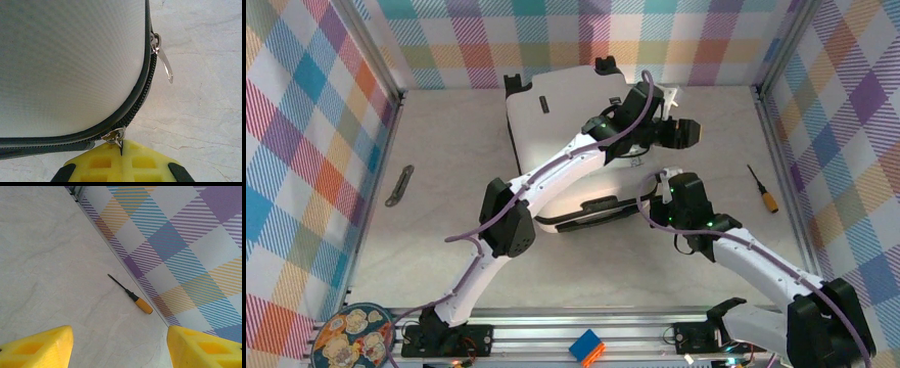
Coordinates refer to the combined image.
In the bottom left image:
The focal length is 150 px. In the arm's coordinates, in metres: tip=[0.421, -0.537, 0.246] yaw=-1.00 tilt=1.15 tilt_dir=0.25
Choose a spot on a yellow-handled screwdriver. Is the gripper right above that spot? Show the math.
Yellow-handled screwdriver: pixel (138, 299)
Going straight down, the gripper lands at: (42, 361)
Error right in the picture ~ 0.203 m
Error up in the picture ~ 0.155 m
Picture right, in the arm's axes = (cos(yaw), sin(yaw)) = (cos(-1.00), sin(-1.00)) = (0.540, -0.841)
Picture up, in the arm's axes = (-sin(yaw), cos(yaw)) = (0.841, 0.540)
Move = error right * picture right + error up * picture up = 0.203 * (0.540, -0.841) + 0.155 * (0.841, 0.540) = (0.240, -0.087) m
New position = tip + move = (0.421, -0.537) + (0.240, -0.087) = (0.661, -0.624) m
Distance to move = sqrt(0.240**2 + (-0.087)**2) = 0.255 m
Lined up (within 0.02 m)? 0.255 >= 0.02, so no
